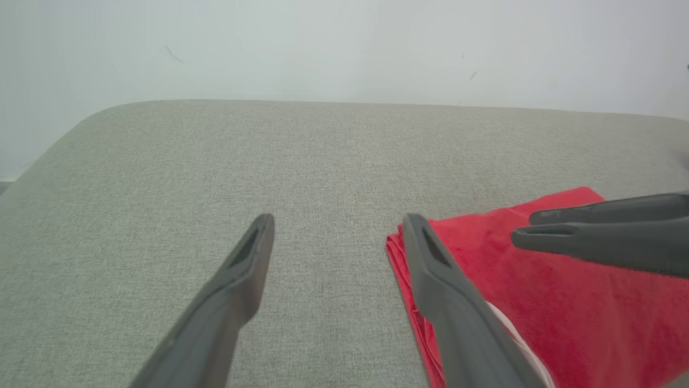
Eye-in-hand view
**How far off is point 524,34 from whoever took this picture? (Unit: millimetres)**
I'd estimate 613 mm.

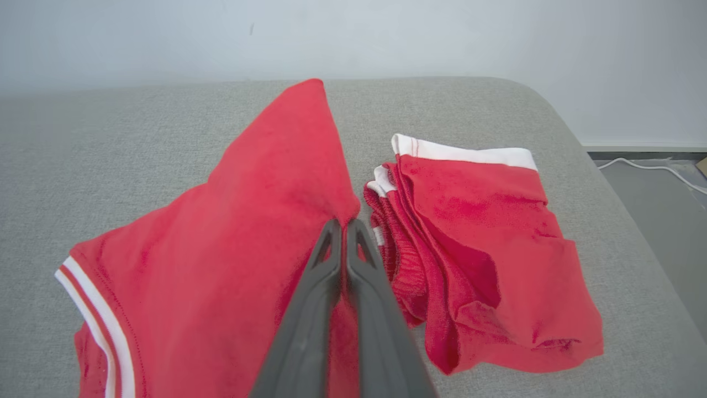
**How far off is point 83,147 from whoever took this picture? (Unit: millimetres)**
I'd estimate 268 mm.

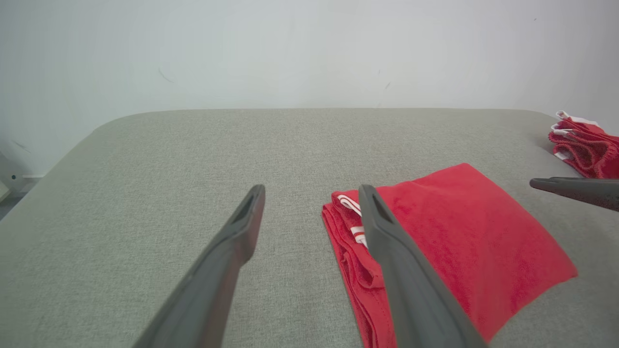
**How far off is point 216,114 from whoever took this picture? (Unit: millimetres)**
I'd estimate 446 mm.

